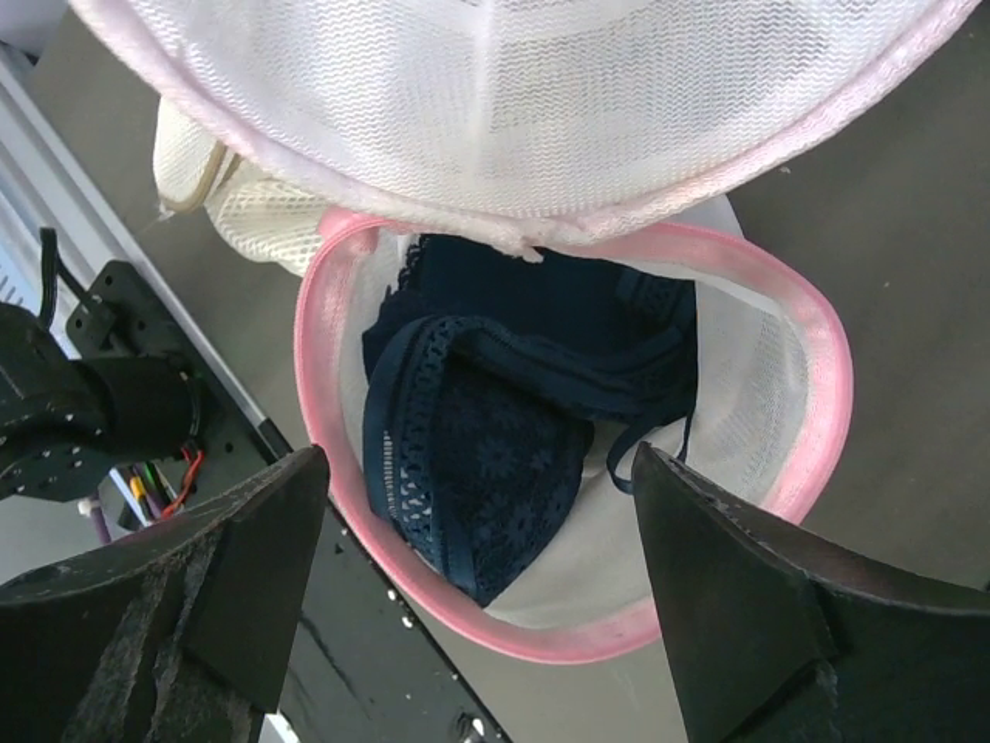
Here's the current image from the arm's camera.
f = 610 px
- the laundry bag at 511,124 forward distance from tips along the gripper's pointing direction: 1 inch
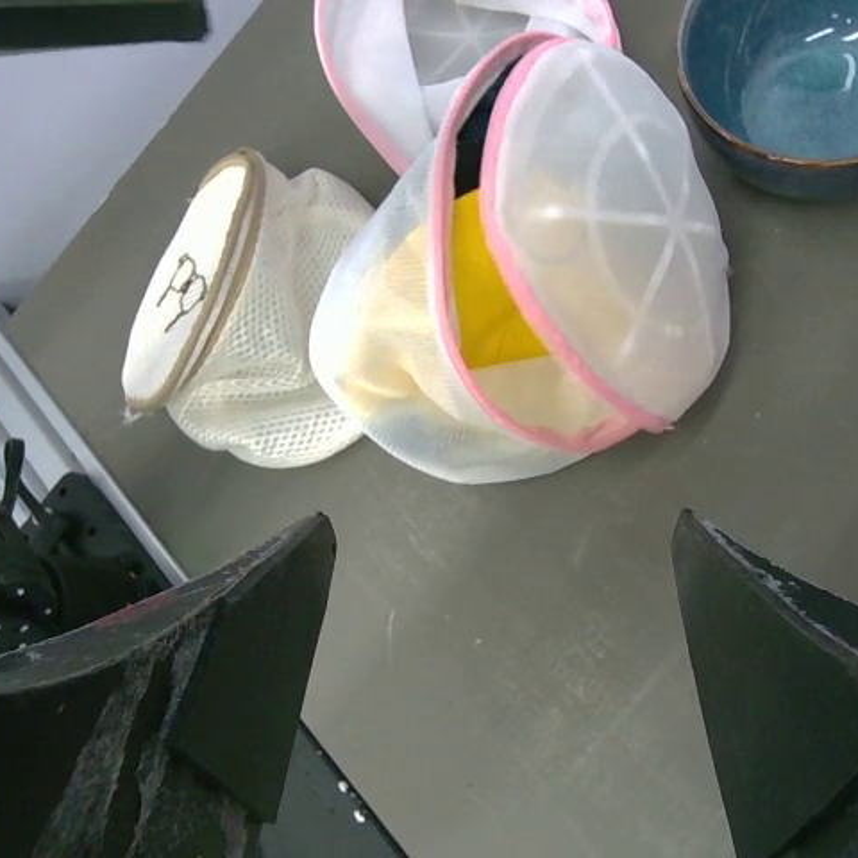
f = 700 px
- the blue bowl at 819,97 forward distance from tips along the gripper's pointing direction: 11 inches
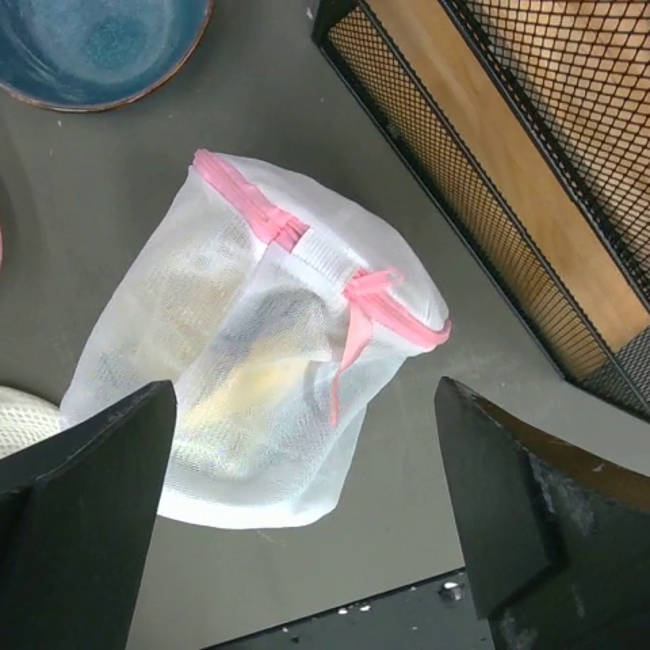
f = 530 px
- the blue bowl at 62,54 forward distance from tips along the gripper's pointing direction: 9 inches
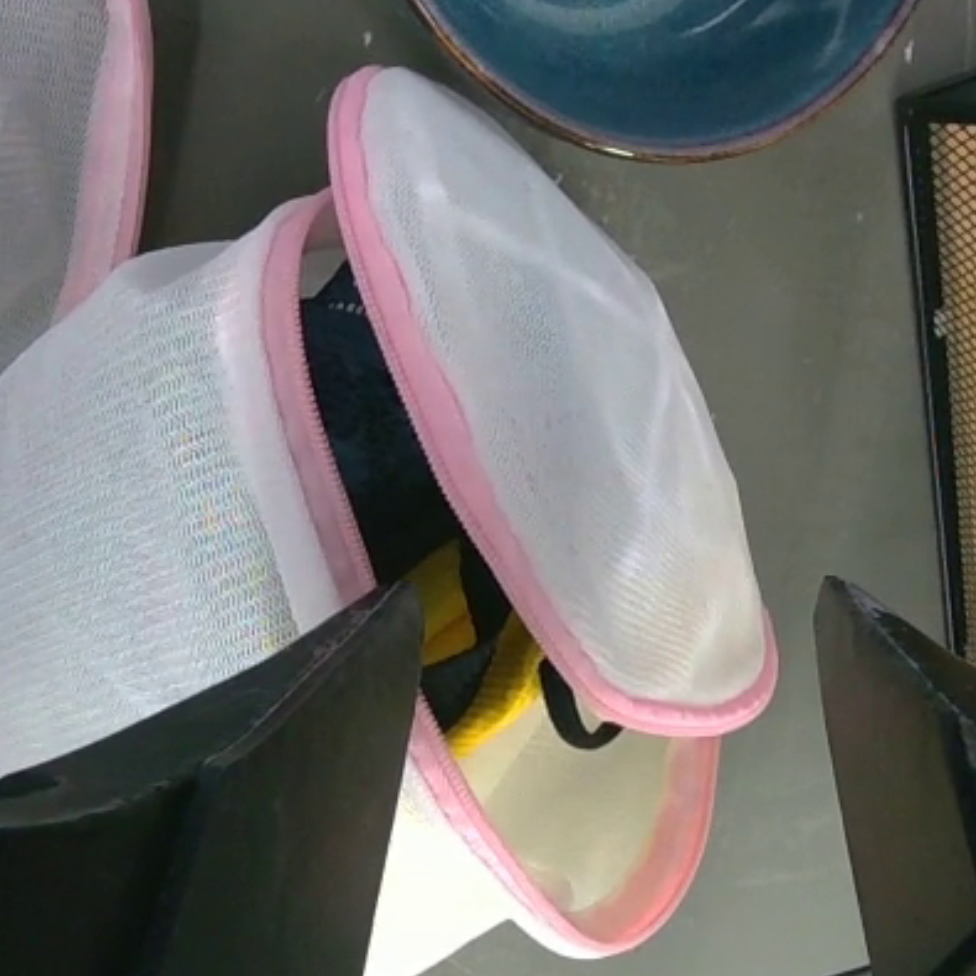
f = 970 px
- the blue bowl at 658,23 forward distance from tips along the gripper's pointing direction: 7 inches
